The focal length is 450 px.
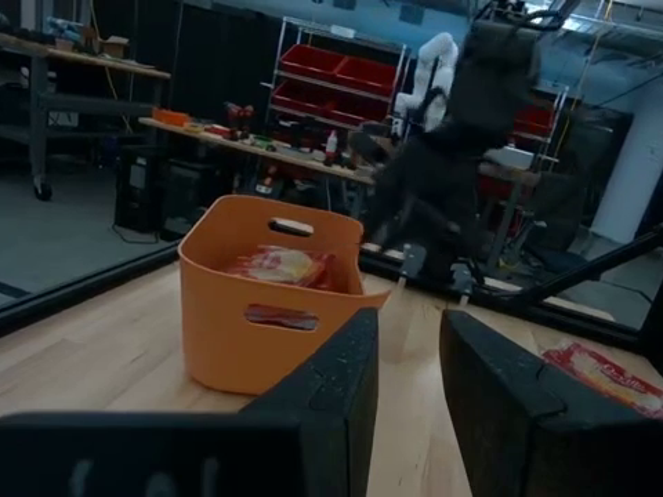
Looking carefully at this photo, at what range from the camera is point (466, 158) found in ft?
1.390

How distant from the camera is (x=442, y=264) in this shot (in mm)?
782

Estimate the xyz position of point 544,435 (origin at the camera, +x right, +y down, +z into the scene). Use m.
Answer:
(0.027, 0.024, 0.054)

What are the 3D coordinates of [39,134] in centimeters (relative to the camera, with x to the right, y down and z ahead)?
(-219.7, -86.3, 358.4)

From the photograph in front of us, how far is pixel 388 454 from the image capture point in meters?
0.369

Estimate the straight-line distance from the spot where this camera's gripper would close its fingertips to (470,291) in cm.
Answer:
70.5

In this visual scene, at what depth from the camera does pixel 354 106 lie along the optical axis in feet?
12.935

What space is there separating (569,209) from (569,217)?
0.063 m

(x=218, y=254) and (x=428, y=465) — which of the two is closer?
(x=428, y=465)

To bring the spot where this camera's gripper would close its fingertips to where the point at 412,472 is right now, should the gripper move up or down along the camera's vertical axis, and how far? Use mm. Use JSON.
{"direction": "down", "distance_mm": 161}

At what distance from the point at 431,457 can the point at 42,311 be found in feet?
1.274

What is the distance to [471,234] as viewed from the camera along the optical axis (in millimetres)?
435

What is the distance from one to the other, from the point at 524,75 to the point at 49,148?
4.506 metres

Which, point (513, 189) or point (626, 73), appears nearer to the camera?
point (513, 189)

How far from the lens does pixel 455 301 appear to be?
2.514 feet

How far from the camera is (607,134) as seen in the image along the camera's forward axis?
173.44 inches

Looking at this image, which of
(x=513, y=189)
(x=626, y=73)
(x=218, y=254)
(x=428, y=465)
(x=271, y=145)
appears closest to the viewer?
(x=428, y=465)

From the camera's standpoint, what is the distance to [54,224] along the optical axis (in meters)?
3.190

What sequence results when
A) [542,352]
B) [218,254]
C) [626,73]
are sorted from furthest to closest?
[626,73], [542,352], [218,254]

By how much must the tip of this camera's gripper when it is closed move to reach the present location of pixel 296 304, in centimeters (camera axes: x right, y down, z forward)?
(-4.8, 2.6, 26.2)

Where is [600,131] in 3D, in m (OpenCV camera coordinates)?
(2.802, -1.220, 4.405)

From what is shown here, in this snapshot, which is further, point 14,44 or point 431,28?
point 431,28

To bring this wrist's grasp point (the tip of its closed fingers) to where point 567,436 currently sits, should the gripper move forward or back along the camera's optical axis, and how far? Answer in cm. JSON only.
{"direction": "back", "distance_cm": 5.9}

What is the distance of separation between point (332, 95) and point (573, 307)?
3.491 meters

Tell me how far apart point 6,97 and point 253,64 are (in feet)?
6.468

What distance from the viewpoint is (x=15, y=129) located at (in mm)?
3640
